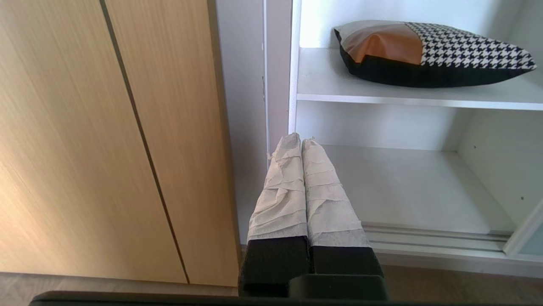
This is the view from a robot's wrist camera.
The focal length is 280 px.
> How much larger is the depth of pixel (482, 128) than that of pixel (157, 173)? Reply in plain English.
Depth-wise, pixel (482, 128) exceeds pixel (157, 173) by 55.3cm.
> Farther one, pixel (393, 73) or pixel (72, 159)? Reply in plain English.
Of pixel (393, 73) and pixel (72, 159), the one sitting further away is pixel (393, 73).
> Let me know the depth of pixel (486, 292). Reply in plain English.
The distance between the camera and pixel (486, 292) comes out to 80.2cm.
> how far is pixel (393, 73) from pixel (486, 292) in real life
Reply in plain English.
The Euclidean distance from pixel (486, 292) to pixel (393, 73) measures 68.7cm.
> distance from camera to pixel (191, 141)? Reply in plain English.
From the viewpoint of this photo, pixel (191, 141) is 48.3cm away.
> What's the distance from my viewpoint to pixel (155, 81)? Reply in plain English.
The range from the camera to pixel (155, 81) is 42.3cm.
